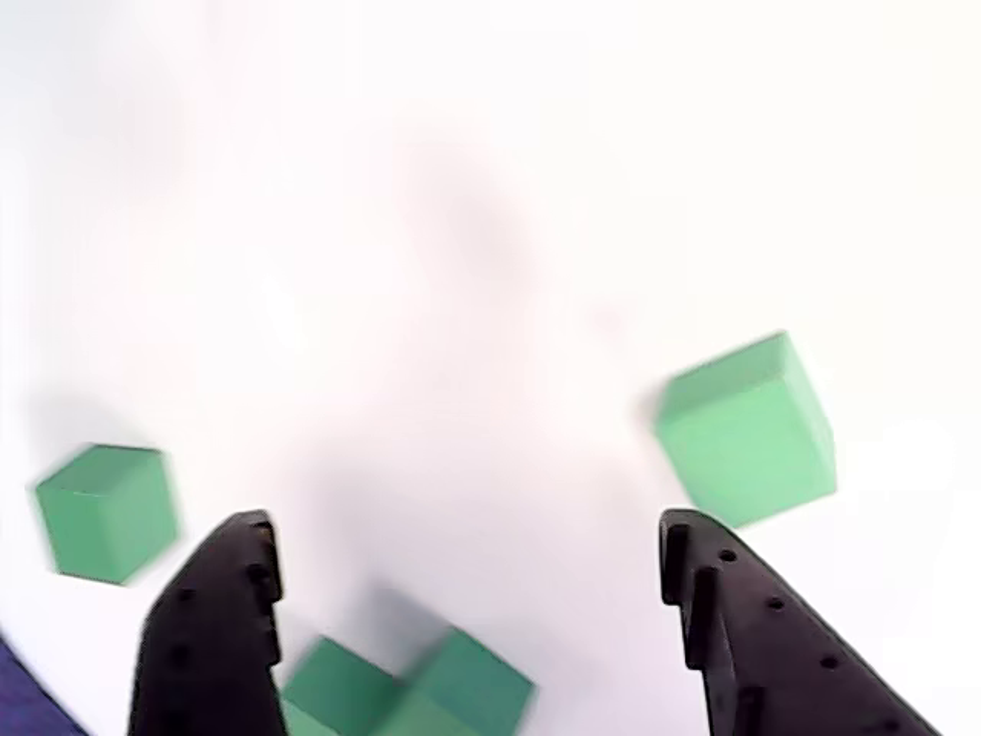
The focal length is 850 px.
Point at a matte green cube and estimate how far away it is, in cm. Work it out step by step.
Pixel: (744, 430)
Opposite edges: (712, 360), (780, 512)
Size in pixels = √((780 - 712)² + (512 - 360)²) = 167 px
True size ≈ 2.7 cm
Depth = focal length × true size / size in pixels = 850 × 2.7 / 167 = 13.7 cm
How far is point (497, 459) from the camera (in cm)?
15.5
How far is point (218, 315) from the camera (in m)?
0.164
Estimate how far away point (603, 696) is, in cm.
16.8
